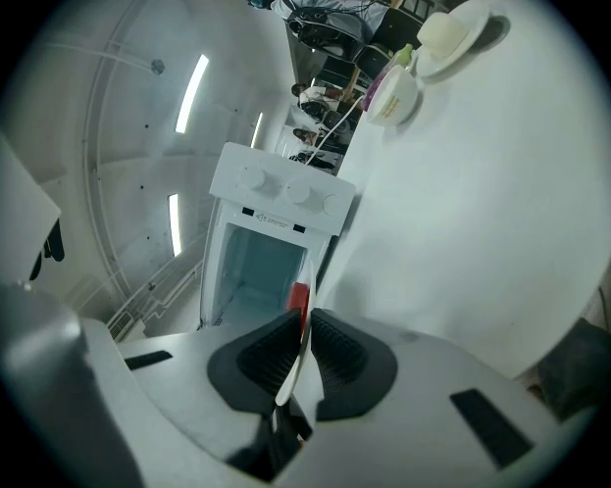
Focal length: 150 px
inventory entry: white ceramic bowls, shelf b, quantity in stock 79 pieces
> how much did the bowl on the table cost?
i can't tell the bowl's price from a photo.
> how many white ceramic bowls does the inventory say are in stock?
the inventory lists 79 pieces in stock.
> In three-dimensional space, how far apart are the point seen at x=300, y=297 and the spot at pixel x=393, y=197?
158mm
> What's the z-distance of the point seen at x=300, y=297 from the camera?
147mm
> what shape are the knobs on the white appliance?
round
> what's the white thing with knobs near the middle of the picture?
a small oven or toaster oven
